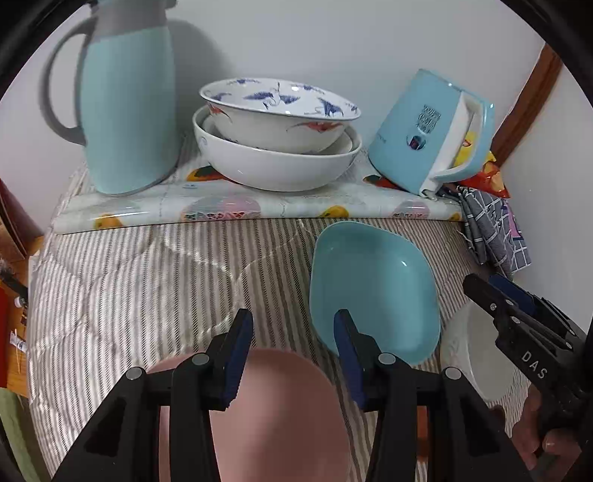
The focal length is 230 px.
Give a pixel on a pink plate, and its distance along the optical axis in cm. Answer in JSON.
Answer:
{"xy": [282, 416], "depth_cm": 12.4}

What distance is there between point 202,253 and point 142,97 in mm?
169

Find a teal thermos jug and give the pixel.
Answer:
(124, 97)

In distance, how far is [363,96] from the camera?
0.334m

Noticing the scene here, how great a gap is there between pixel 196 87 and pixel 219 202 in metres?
0.200

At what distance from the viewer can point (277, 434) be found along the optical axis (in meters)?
0.117

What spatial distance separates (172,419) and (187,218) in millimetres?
191

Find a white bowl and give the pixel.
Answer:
[481,356]

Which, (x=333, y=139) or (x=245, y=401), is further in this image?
(x=333, y=139)

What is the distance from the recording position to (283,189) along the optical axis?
8.92 inches

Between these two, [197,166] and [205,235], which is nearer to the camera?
[205,235]

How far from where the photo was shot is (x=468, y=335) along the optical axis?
0.156m

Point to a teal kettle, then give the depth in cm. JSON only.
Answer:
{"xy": [428, 135], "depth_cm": 26.7}

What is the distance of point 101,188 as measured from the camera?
0.194 metres

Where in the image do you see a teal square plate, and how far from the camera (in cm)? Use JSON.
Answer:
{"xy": [372, 289], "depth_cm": 22.3}

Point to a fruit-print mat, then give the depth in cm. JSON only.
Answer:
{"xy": [259, 206], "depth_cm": 22.5}

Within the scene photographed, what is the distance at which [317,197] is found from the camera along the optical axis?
0.823 feet

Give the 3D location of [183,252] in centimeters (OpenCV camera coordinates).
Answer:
(-10.6, 1.0, 19.9)

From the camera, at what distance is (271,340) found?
0.576 ft

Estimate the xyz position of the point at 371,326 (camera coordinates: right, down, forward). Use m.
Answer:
(0.071, 0.080, 0.200)

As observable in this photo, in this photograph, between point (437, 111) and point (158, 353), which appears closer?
point (158, 353)

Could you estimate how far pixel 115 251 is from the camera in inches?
6.98

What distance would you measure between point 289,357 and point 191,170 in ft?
0.797
